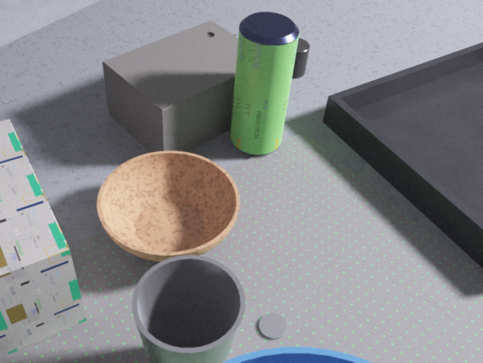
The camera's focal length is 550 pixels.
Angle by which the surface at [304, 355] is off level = 85 degrees
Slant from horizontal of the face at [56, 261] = 90 degrees
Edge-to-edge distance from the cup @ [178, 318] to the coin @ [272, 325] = 38 mm
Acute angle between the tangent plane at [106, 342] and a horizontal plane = 0 degrees
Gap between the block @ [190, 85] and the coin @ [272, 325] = 190 mm
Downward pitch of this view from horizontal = 45 degrees
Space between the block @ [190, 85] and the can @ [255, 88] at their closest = 4 mm
